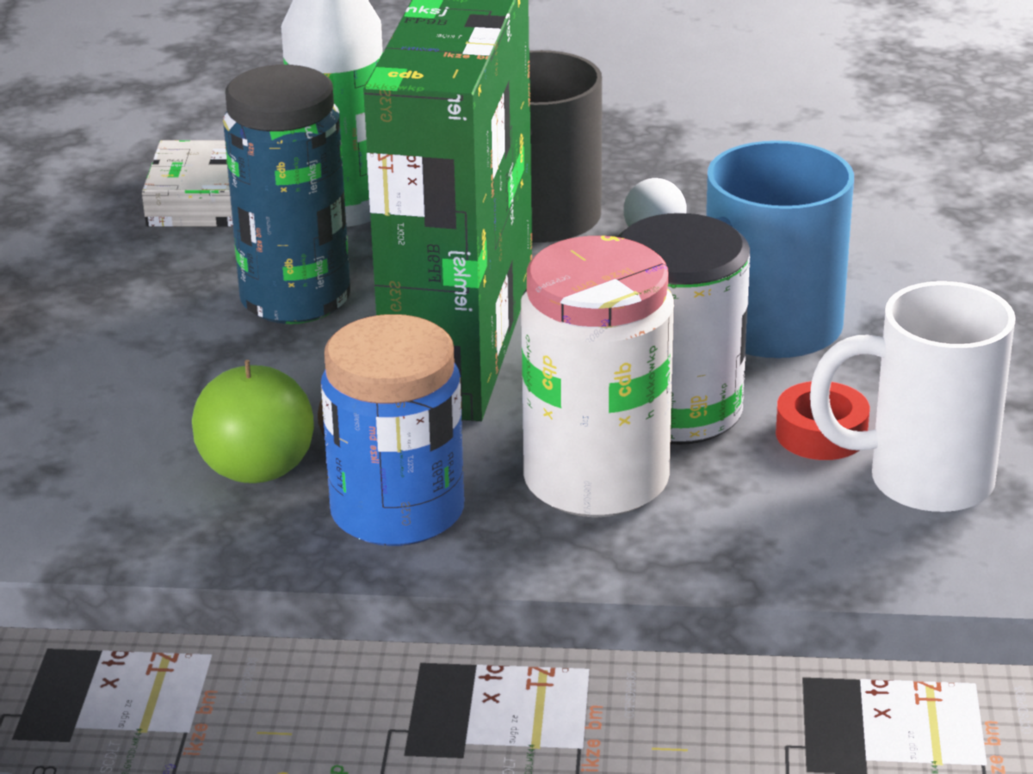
**Checking: how far is the surface at x=576, y=248 from my camera right now? No need to be exact.**
Approximately 1.2 m.

**How far off is the jar near x=287, y=193 from whoever took this picture? No need to be exact.**
Approximately 1.3 m.

**Is it more than 2.3 m from the camera to the surface at x=220, y=134?**
No.

